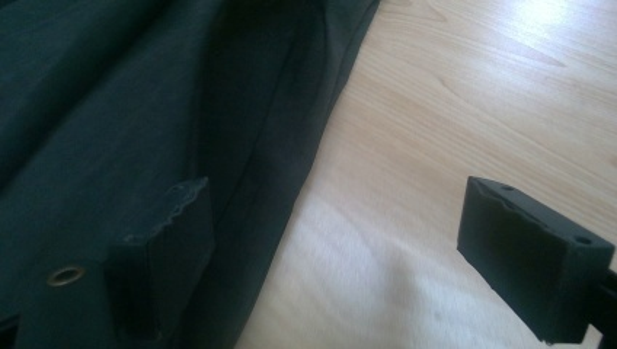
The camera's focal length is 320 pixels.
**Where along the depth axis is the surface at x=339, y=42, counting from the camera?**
roughly 182 mm

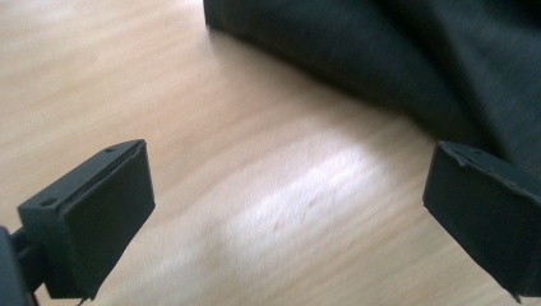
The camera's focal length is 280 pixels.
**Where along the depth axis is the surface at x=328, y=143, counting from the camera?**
roughly 139 mm

